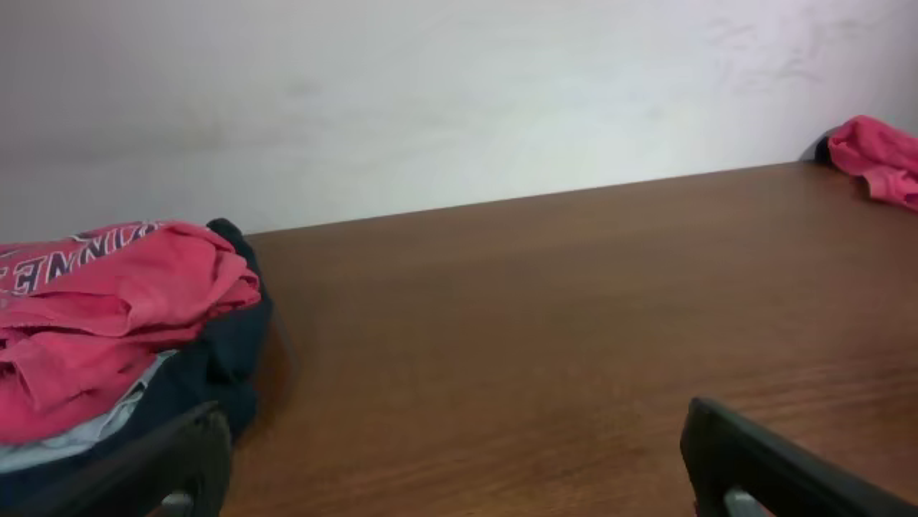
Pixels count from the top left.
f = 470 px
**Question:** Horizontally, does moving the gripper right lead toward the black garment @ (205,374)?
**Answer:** No

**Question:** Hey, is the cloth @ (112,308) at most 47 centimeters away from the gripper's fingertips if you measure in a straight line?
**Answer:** Yes

